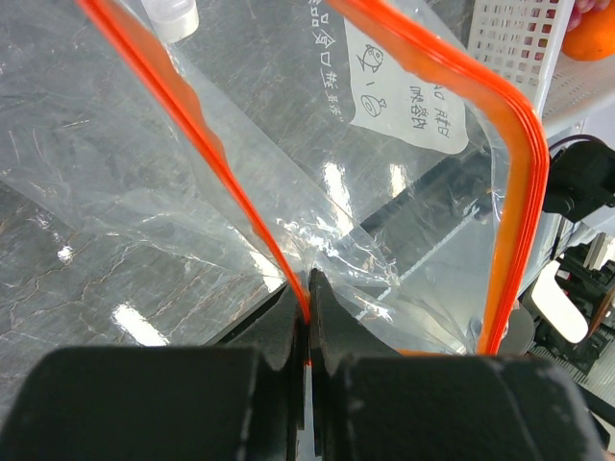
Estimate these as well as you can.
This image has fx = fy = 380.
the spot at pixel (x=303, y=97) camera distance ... 29.1 cm.
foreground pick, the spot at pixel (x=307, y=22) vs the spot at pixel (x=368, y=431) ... The spot at pixel (x=368, y=431).
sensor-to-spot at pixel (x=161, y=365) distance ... 3.3 cm.
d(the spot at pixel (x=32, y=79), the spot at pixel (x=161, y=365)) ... 21.7 cm.
